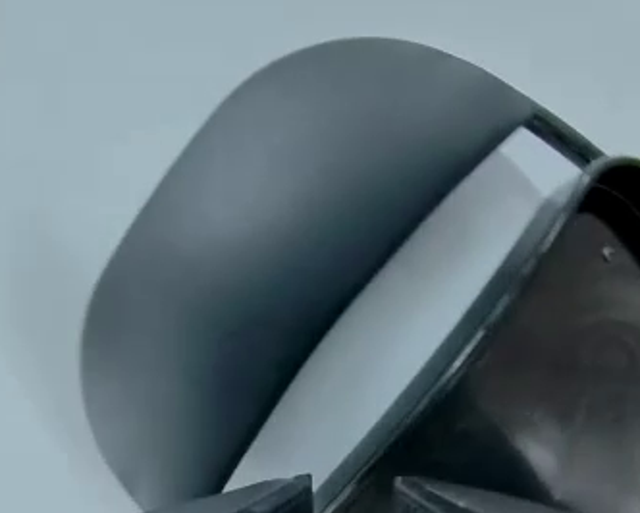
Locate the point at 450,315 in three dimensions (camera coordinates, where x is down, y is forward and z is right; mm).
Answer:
(46, 225, 109)

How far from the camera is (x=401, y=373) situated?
220mm

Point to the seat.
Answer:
[615,377]

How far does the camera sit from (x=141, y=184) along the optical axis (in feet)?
0.819

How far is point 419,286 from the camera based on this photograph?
0.236m

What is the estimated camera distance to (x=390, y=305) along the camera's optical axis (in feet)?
0.773

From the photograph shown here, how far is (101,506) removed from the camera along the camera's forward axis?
22.5 centimetres

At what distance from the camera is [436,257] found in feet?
0.786

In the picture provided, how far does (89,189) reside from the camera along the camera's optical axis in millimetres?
264

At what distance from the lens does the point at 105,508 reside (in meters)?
0.224

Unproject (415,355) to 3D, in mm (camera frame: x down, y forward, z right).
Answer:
(80, 221, 79)
